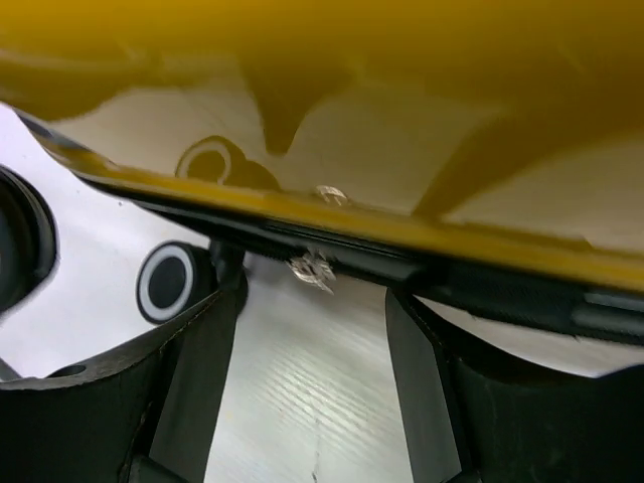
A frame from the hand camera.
What's the camera's distance to the point at column 470, row 416, in m?
approximately 0.064 m
Which of the point at column 16, row 319 and the point at column 257, row 416 is the camera farther from?
the point at column 16, row 319
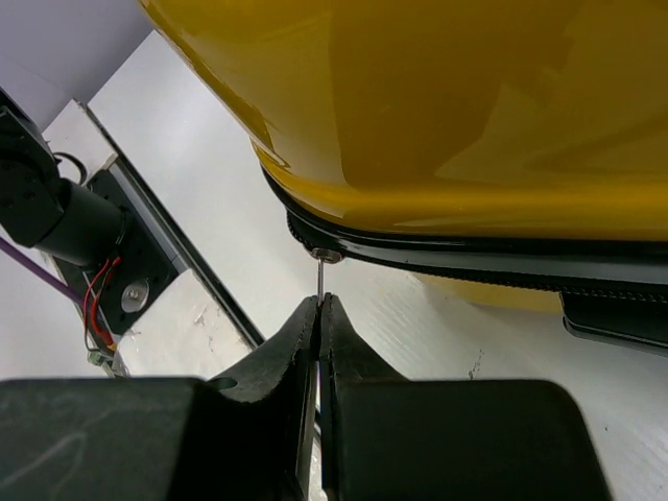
What's the camera's distance to the point at column 52, row 124, in m?
approximately 0.541 m
Which of the point at column 110, row 229 and the point at column 607, row 461 is the camera farther from?
the point at column 110, row 229
